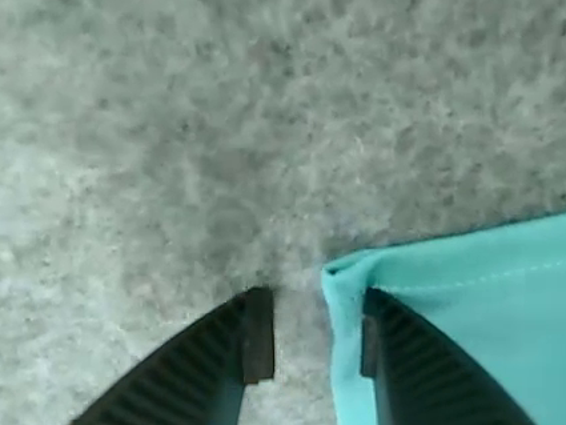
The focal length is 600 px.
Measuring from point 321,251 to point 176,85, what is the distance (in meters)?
0.039

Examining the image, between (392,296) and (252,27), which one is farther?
(392,296)

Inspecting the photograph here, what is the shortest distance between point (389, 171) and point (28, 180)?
61 millimetres

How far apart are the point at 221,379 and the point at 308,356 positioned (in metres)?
0.026

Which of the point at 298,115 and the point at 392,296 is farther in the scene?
the point at 392,296

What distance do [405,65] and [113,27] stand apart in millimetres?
45

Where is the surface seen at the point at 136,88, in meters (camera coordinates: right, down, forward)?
(-0.023, -0.019, 0.095)

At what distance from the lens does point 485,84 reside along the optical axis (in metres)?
0.095

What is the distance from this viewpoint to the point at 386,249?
11.4 centimetres

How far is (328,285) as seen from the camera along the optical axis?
0.379 ft

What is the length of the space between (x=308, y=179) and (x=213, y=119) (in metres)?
0.019

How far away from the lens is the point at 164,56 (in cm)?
9.2

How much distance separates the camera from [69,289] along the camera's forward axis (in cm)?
11.5

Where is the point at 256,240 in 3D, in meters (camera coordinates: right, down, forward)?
(-0.005, 0.005, 0.108)

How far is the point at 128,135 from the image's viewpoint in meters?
0.100

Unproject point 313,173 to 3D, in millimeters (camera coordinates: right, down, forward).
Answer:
(5, -7, 102)

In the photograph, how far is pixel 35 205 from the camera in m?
0.107

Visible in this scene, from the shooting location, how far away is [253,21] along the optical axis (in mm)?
90

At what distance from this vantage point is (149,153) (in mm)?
100

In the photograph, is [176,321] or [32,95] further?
[176,321]

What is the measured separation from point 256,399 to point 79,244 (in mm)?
50
